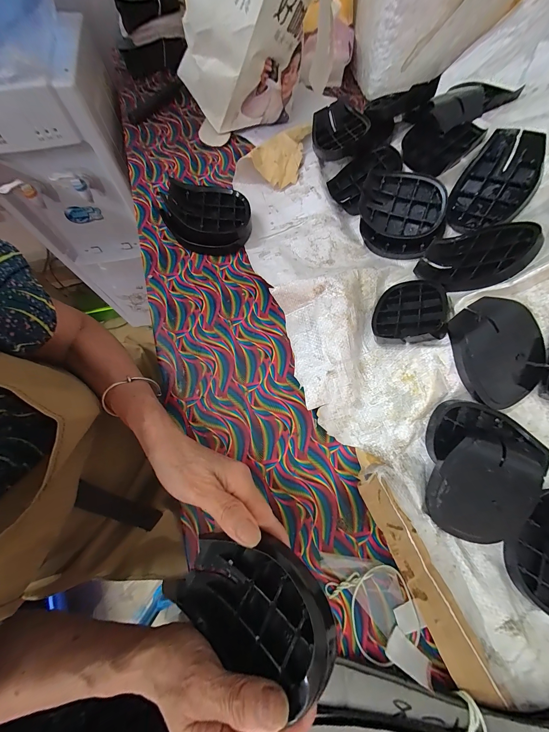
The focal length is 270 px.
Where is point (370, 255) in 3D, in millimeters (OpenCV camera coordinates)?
(156, -179, 432)

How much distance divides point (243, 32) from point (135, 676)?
801mm

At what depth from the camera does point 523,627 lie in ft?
0.871

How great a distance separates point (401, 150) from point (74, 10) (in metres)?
0.733

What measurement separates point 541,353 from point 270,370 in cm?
31.7

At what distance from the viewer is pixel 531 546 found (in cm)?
28.3

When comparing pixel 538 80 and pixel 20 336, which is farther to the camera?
pixel 538 80

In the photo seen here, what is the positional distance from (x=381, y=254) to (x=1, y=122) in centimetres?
69.1

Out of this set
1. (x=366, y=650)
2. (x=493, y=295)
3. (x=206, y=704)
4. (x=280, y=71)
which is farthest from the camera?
(x=280, y=71)

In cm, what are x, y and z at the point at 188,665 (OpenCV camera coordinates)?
(-6.0, 20.8, 18.5)

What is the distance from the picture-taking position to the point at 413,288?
369 mm

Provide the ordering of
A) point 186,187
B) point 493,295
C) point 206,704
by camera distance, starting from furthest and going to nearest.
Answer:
point 186,187 → point 493,295 → point 206,704

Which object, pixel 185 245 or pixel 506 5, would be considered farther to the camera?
pixel 506 5

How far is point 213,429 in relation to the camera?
1.103 ft

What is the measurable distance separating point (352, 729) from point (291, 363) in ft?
1.162

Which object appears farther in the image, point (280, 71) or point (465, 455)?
point (280, 71)

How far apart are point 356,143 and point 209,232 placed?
0.967ft

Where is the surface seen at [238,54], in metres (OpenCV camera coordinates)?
(-0.061, -0.525, 0.449)

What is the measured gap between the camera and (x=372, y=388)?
0.352 meters

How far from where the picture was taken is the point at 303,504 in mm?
311

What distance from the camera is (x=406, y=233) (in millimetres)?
400

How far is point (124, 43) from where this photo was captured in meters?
0.576

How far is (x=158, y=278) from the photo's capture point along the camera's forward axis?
1.353 feet
